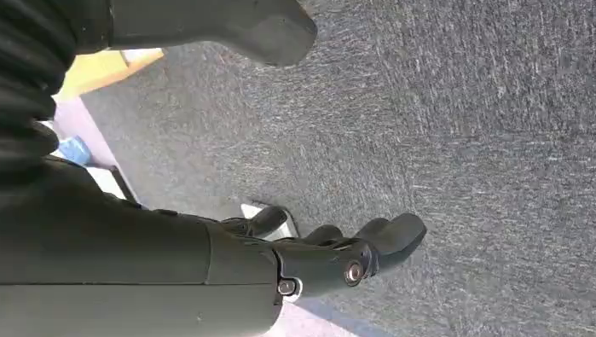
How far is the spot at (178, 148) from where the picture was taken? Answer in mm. 1636 millimeters
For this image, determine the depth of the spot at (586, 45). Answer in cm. 46.1 centimeters
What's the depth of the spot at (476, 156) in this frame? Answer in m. 0.653 meters
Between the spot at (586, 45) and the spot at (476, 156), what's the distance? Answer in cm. 24.4 centimeters
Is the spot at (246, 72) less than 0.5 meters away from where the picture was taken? no
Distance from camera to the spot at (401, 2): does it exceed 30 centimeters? yes
